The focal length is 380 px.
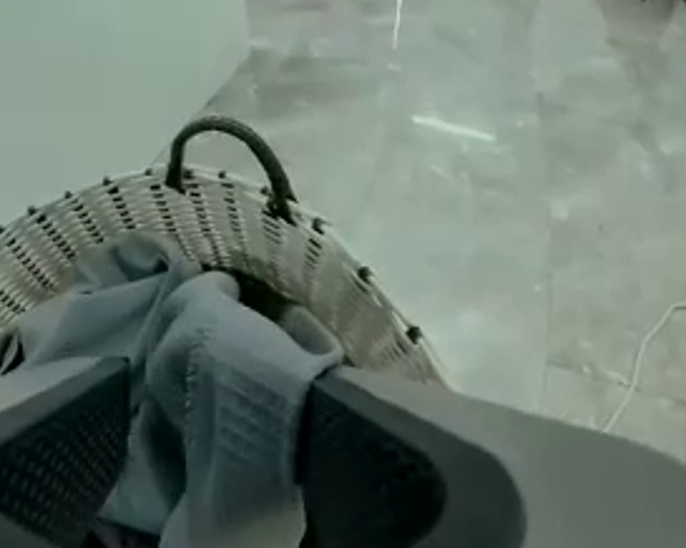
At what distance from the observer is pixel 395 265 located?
74.9 centimetres

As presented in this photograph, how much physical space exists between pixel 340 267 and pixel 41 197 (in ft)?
1.903

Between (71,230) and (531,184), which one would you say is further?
(531,184)

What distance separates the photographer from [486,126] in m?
0.999

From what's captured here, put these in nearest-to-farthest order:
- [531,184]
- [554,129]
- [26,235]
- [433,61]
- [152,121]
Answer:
[26,235]
[152,121]
[531,184]
[554,129]
[433,61]

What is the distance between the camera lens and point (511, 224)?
0.831 m

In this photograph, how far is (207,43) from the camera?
854mm

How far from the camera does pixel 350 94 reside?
3.375 ft

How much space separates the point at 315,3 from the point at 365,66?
0.583 m

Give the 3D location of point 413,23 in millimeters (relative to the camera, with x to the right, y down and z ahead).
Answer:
(328, -922, 1313)

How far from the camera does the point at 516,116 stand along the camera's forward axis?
1.038 metres

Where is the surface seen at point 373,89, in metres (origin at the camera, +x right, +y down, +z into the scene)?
(0.111, -0.522, 1.051)

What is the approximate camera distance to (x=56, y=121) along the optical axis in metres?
0.482

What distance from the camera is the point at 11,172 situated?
43.0 cm

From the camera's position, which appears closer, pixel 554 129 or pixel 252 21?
pixel 554 129

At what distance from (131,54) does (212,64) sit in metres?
0.355

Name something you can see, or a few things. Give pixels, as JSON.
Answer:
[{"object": "cloth", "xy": [224, 478]}]

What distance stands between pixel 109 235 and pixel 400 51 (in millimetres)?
1195
